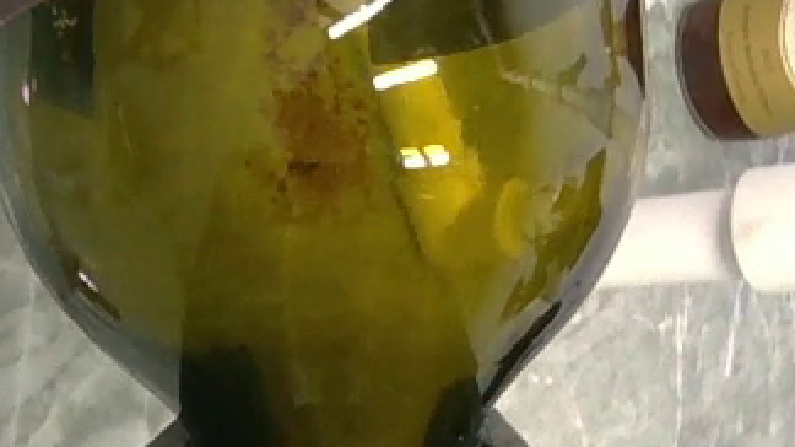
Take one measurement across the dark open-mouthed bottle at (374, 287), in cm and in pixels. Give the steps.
Real span ~ 5.8 cm
Edges: (54, 292), (591, 284)
Span in the image = sqrt((591 - 54)**2 + (292 - 284)**2) = 537 px
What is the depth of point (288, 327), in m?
0.10
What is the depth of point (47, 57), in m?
0.10
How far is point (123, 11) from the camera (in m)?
0.09
